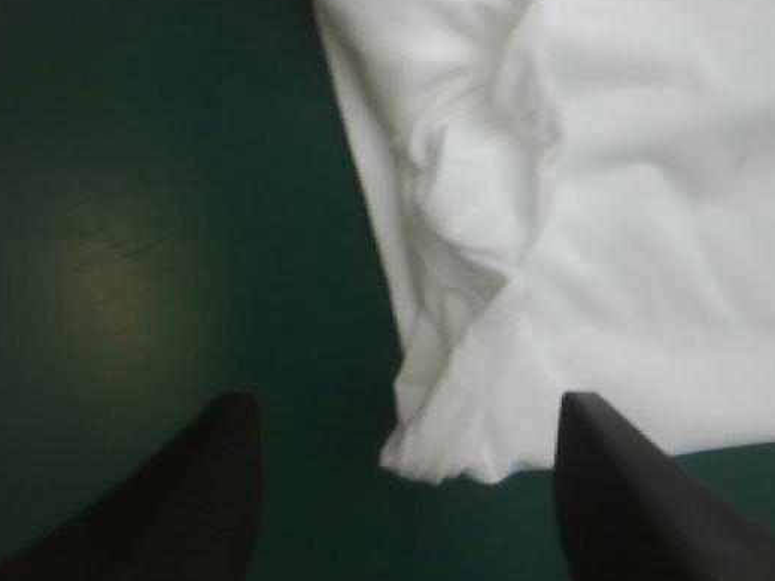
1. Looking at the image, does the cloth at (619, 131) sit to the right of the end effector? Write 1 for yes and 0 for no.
1
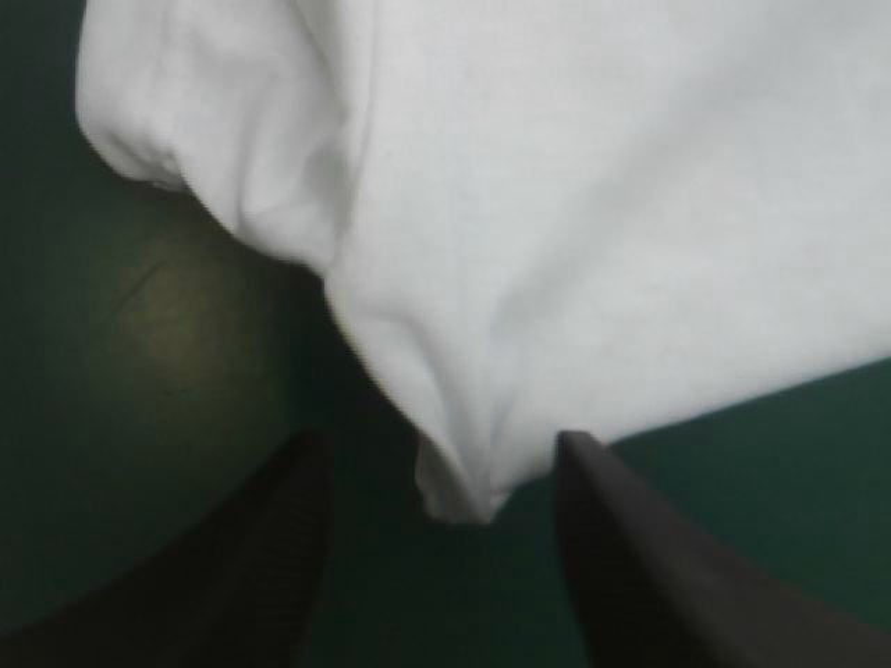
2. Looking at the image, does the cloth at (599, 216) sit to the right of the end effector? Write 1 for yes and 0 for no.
1
